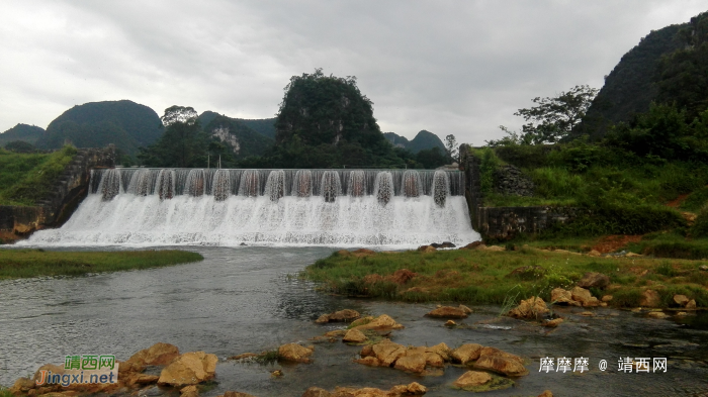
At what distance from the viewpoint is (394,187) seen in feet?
82.1

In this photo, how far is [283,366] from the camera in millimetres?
5949

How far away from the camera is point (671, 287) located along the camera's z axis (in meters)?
8.91

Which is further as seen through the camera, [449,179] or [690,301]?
[449,179]

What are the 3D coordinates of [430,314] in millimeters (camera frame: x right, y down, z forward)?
(1206, 1836, 8320)

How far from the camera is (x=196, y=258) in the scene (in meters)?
16.5

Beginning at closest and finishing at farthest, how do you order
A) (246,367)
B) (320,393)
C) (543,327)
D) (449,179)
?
(320,393)
(246,367)
(543,327)
(449,179)

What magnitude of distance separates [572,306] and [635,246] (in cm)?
819

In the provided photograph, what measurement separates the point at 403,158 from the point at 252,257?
34175 mm

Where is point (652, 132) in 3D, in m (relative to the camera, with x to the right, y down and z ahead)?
(12.87, -2.83, 22.69)

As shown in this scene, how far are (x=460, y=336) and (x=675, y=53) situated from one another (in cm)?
3116

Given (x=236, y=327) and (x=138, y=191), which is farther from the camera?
(x=138, y=191)

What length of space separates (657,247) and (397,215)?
11.4 m

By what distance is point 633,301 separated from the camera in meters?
8.73

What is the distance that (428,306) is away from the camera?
361 inches

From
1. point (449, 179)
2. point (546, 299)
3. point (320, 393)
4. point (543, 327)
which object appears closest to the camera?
point (320, 393)

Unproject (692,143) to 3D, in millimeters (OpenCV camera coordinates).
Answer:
(14323, -2312, 22312)

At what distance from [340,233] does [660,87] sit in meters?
21.1

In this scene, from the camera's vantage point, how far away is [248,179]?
2620cm

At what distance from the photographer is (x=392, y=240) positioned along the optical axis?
21641 millimetres

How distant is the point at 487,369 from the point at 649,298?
4599mm

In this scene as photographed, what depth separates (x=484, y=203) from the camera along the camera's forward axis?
21516mm

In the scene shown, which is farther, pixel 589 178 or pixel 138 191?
pixel 138 191
